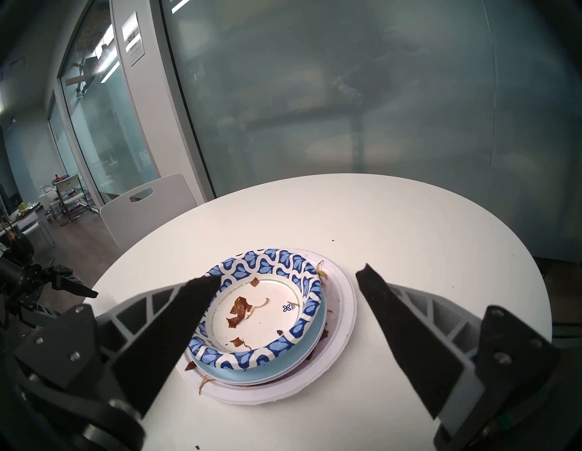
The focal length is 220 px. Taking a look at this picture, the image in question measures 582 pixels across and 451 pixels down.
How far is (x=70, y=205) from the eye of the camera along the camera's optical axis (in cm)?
403.3

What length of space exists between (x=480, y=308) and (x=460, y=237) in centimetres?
16.4

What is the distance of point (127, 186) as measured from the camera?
2361 millimetres

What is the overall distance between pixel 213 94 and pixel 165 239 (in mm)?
817

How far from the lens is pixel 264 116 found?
955 mm

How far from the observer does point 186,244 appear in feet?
1.79

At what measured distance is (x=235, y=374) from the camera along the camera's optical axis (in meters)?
0.20

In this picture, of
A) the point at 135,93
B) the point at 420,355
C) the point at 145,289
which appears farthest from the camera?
the point at 135,93

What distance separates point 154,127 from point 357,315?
1.59 meters

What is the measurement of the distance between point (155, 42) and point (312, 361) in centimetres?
151.1

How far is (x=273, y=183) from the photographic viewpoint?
826 mm

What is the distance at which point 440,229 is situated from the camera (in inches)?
15.78

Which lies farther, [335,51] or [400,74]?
[335,51]

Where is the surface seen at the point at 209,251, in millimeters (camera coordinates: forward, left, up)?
(498, 180, -69)

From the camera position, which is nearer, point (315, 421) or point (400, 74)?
point (315, 421)

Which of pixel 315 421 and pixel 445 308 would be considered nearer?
pixel 445 308

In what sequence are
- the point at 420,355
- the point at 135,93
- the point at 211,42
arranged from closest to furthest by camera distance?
the point at 420,355 < the point at 211,42 < the point at 135,93

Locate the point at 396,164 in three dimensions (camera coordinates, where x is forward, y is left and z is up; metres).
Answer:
(0.755, -0.384, 0.199)

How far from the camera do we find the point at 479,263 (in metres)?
0.30

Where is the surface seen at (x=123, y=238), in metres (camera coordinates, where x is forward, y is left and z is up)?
(0.940, 0.759, -0.081)

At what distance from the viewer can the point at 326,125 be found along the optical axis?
825 mm

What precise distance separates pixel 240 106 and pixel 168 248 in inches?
29.91

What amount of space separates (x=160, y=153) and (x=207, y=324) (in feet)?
4.97
